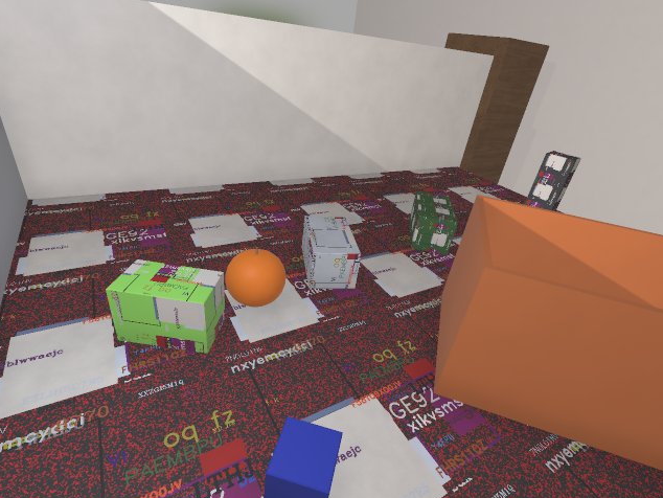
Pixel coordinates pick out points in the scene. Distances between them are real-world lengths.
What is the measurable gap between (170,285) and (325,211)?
0.441 meters

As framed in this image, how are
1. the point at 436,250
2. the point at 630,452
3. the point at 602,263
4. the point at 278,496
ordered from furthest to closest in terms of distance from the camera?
the point at 436,250 → the point at 602,263 → the point at 630,452 → the point at 278,496

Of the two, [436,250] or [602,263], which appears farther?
[436,250]

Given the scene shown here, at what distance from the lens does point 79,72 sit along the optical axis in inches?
24.20

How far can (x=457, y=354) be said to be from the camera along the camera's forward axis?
0.365m

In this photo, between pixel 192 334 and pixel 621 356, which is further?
pixel 192 334

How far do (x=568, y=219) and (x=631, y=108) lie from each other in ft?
8.103

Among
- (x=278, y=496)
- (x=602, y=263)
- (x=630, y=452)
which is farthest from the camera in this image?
(x=602, y=263)

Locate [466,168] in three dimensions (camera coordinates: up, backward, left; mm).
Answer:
(484, -2160, -818)

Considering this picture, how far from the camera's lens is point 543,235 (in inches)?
18.61

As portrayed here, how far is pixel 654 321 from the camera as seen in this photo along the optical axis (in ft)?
0.953

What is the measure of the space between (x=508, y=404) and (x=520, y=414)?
0.058 ft

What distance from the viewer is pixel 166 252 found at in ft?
1.878

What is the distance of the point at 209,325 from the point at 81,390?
5.17 inches

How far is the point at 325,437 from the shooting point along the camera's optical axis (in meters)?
0.289

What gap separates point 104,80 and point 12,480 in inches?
24.37

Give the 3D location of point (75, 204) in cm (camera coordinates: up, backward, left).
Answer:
(8.3, -67.2, 48.1)

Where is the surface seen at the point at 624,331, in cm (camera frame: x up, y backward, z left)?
(-7.0, -30.1, -24.8)

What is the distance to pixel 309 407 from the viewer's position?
1.198ft

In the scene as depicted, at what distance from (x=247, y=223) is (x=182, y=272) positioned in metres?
0.290

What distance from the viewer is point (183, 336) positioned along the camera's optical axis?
0.397m

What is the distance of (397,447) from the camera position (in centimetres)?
34.0
